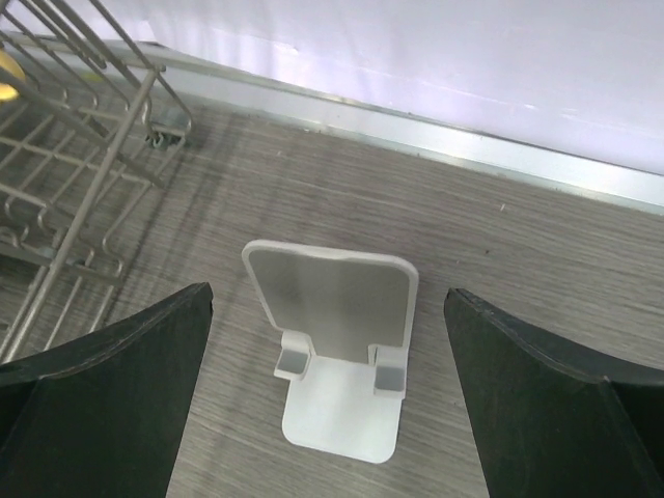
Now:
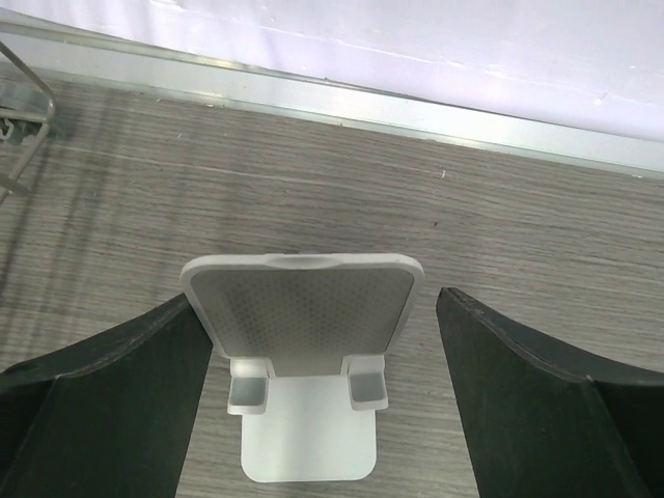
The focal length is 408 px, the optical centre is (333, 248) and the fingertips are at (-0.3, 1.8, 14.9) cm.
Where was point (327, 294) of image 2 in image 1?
[347, 282]
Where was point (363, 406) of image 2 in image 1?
[382, 393]
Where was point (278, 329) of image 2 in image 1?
[314, 310]
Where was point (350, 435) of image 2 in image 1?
[372, 420]
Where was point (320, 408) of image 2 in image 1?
[348, 389]
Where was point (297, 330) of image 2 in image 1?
[328, 314]
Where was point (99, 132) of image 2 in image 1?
[220, 145]
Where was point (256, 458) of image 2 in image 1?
[294, 423]
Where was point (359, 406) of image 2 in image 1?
[379, 392]
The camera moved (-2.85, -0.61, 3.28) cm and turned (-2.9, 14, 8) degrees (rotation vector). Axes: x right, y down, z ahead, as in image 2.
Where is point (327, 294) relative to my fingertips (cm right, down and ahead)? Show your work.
Match in image 1: (347, 282)
Lens distortion: small
With the camera's turn undone = (347, 282) rotated by (2.9, -14, -8) degrees = (250, 266)
Shift in x = 250 - 327 = -77 px
Pixels from centre = 250 - 333 = -83 px
Depth = (focal length * move right - pixels from centre * move ahead) / shift = (408 * (-2.85) - (-83) * 3.28) / (-77) = (-1162.8 - (-272.24)) / (-77) = -890.56 / (-77) = 11.6 cm
Right of the camera = (x - centre x) * depth / focal length = (327 - 333) * 11.6 / 408 = -0.2 cm
Down from the camera = (y - centre y) * depth / focal length = (294 - 248) * 11.6 / 408 = 1.3 cm
From the fingertips = (right, down, depth) - fingertips = (-0.2, 1.3, 11.6) - (-0.3, 1.8, 14.9) = (0.1, -0.5, -3.3) cm
Would the fingertips close on that exact spot? no
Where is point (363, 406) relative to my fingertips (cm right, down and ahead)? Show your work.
Match in image 1: (382, 393)
Lens distortion: small
With the camera's turn undone = (382, 393) rotated by (2.9, -14, -8) degrees = (300, 368)
Shift in x = 300 - 363 = -63 px
Pixels from centre = 300 - 333 = -33 px
Depth = (focal length * move right - pixels from centre * move ahead) / shift = (408 * (-2.85) - (-33) * 3.28) / (-63) = (-1162.8 - (-108.24)) / (-63) = -1054.56 / (-63) = 16.7 cm
Right of the camera = (x - centre x) * depth / focal length = (363 - 333) * 16.7 / 408 = 1.2 cm
Down from the camera = (y - centre y) * depth / focal length = (406 - 248) * 16.7 / 408 = 6.5 cm
From the fingertips = (right, down, depth) - fingertips = (1.2, 6.5, 16.7) - (-0.3, 1.8, 14.9) = (1.5, 4.7, 1.8) cm
Would the fingertips close on that exact spot? no
